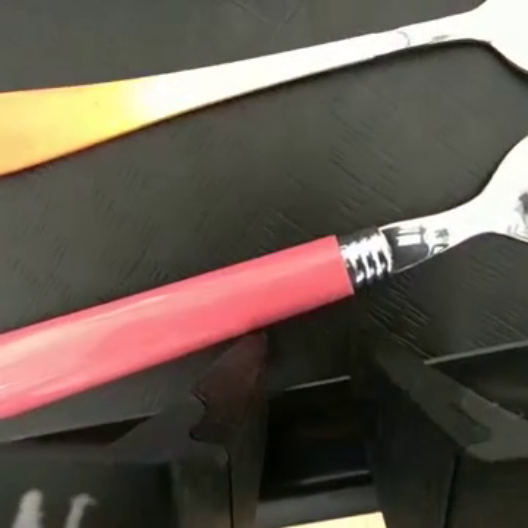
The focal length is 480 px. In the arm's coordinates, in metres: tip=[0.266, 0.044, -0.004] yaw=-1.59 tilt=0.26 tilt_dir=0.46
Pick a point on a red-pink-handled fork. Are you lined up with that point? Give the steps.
Red-pink-handled fork: at (228, 317)
Spot straight below the gripper: (305, 354)
Offset right in the image: about -0.015 m
Offset up in the image: about 0.012 m
Image right, in the arm's axes = (cos(yaw), sin(yaw)) = (cos(-1.59), sin(-1.59)) = (-0.019, -1.000)
Image up, in the arm's axes = (-sin(yaw), cos(yaw)) = (1.000, -0.019)
Move = offset right * image right + offset up * image up = -0.015 * (-0.019, -1.000) + 0.012 * (1.000, -0.019) = (0.012, 0.015) m
New position = tip + move = (0.266, 0.044) + (0.012, 0.015) = (0.278, 0.059) m
Length of the move = sqrt(0.012^2 + 0.015^2) = 0.019 m
Lined up (within 0.02 m)? 0.019 < 0.02, so yes
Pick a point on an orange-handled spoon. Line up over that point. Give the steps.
Orange-handled spoon: at (200, 96)
Spot straight below the gripper: (305, 354)
Offset right in the image: about -0.022 m
Offset up in the image: about 0.057 m
Image right, in the arm's axes = (cos(yaw), sin(yaw)) = (cos(-1.59), sin(-1.59)) = (-0.019, -1.000)
Image up, in the arm's axes = (-sin(yaw), cos(yaw)) = (1.000, -0.019)
Move = offset right * image right + offset up * image up = -0.022 * (-0.019, -1.000) + 0.057 * (1.000, -0.019) = (0.057, 0.021) m
New position = tip + move = (0.266, 0.044) + (0.057, 0.021) = (0.323, 0.065) m
Length of the move = sqrt(0.057^2 + 0.021^2) = 0.061 m
Lined up before the move (within 0.02 m)? 0.061 >= 0.02, so no
